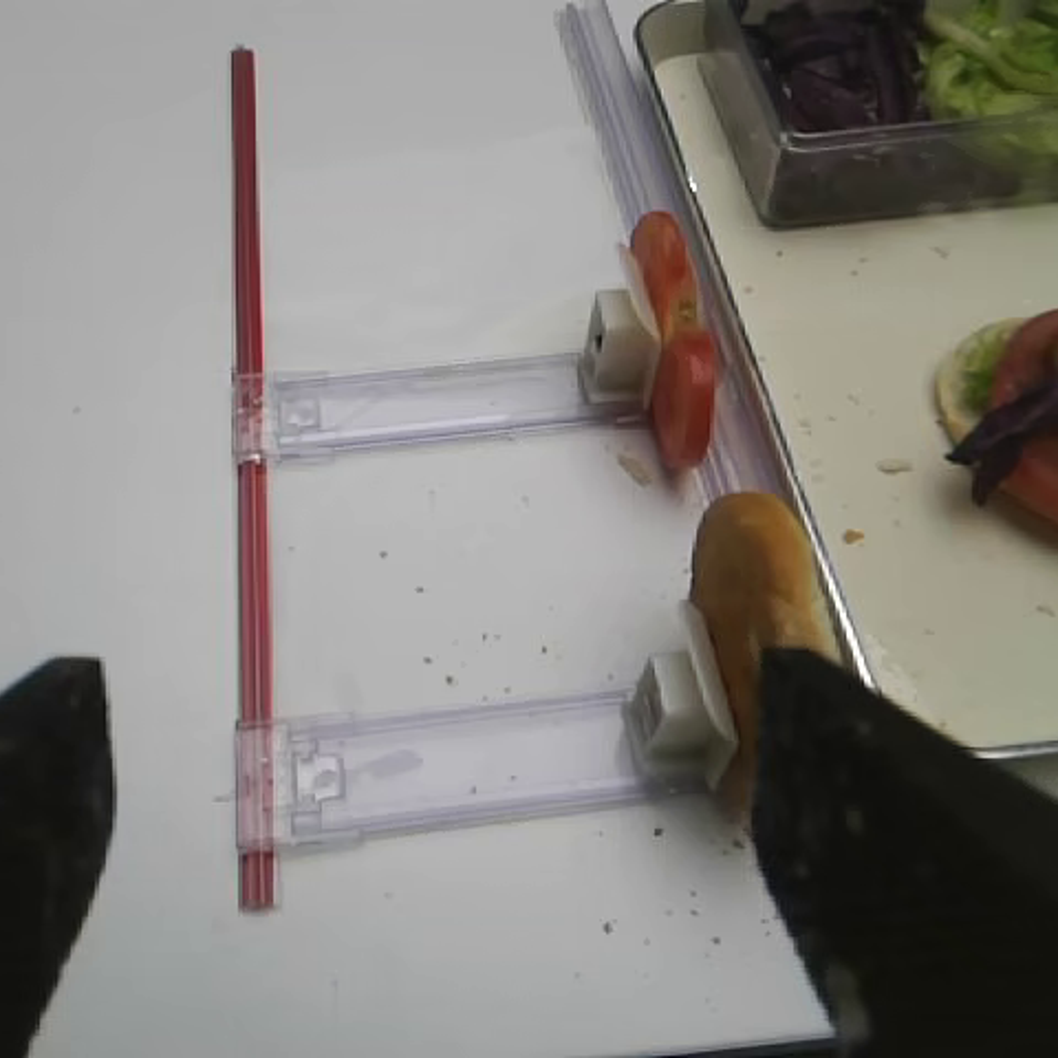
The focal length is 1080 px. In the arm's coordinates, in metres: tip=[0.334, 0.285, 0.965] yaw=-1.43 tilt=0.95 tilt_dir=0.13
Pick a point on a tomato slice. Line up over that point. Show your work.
Tomato slice: pixel (684, 380)
Spot straight below the gripper: (417, 1001)
Error right in the image ≈ 0.087 m
Error up in the image ≈ 0.174 m
Image right, in the arm's axes = (cos(yaw), sin(yaw)) = (cos(-1.43), sin(-1.43)) = (0.140, -0.990)
Image up, in the arm's axes = (-sin(yaw), cos(yaw)) = (0.990, 0.140)
Move = error right × image right + error up × image up = 0.087 × (0.140, -0.990) + 0.174 × (0.990, 0.140) = (0.184, -0.062) m
Target = tip + move = (0.334, 0.285) + (0.184, -0.062) = (0.518, 0.223) m
Length of the move = √(0.184² + (-0.062)²) = 0.194 m
Lined up already (within 0.02 m)? 0.194 ≥ 0.02, so no
